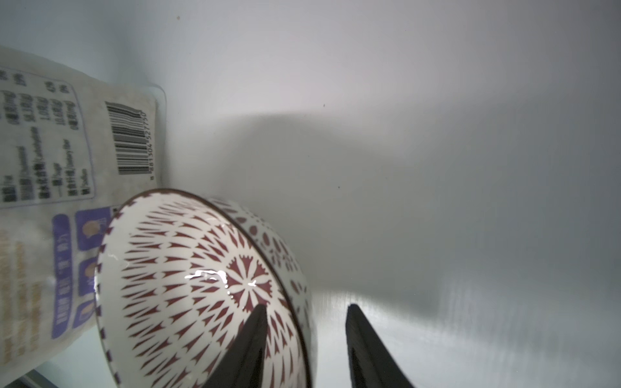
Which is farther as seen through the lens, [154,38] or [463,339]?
[154,38]

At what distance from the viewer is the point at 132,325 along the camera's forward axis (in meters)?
0.117

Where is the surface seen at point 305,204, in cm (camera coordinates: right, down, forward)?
(0.0, 0.7, 12.0)

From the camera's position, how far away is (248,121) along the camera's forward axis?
0.415 ft

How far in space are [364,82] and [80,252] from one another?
6.32 inches

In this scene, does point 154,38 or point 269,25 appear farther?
point 154,38

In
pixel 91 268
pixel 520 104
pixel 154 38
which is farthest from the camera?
pixel 154 38

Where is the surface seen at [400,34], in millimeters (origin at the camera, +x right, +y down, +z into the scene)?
(42, -64, 96)

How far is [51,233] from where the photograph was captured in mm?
100

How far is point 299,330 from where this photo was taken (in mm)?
69

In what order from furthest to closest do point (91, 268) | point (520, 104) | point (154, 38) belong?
point (154, 38) > point (91, 268) > point (520, 104)

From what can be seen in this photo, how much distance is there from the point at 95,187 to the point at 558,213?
0.212m

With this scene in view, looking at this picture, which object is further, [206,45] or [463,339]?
[206,45]

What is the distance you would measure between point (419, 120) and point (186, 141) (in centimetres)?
14.1

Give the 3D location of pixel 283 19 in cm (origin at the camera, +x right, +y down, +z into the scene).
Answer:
(-1.1, -8.3, 11.3)

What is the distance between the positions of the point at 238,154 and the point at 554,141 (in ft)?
0.470

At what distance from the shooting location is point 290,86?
0.376ft

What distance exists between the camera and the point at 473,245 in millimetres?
94

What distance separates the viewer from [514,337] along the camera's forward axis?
0.303 ft

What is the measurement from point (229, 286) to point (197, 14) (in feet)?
0.511

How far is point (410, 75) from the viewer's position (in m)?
0.096

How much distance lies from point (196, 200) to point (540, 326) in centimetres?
14.4

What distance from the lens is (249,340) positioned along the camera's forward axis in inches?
2.81
